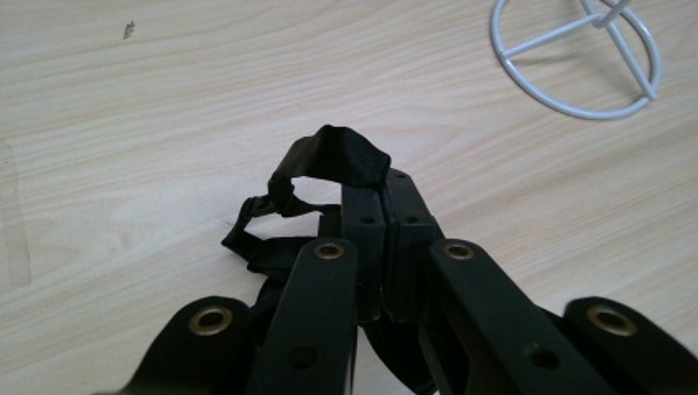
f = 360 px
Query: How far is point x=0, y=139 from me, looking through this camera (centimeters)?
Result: 21 centimeters.
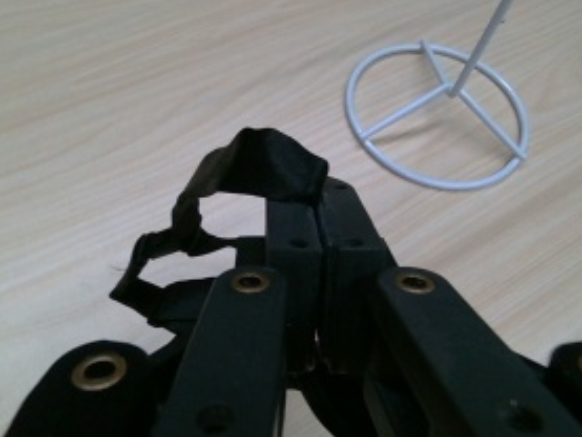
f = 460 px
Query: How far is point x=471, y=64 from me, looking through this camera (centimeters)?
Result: 29 centimeters.
